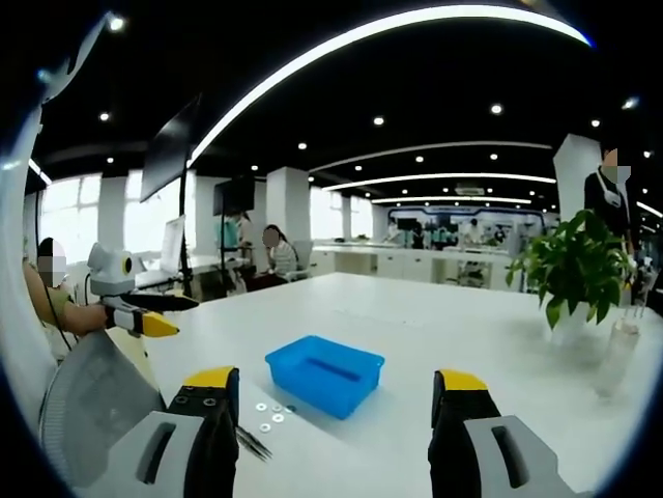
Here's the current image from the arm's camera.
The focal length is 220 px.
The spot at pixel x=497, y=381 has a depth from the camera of 27 centimeters.
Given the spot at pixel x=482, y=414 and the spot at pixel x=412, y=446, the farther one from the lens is the spot at pixel x=412, y=446.
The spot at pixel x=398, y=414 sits 25 centimeters from the camera.
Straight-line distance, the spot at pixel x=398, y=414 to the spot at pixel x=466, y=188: 555 centimeters.
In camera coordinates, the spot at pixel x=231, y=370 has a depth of 13 centimeters.
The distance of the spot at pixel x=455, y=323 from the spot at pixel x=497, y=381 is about 29 centimeters.
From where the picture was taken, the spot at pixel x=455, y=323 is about 56 centimeters away.
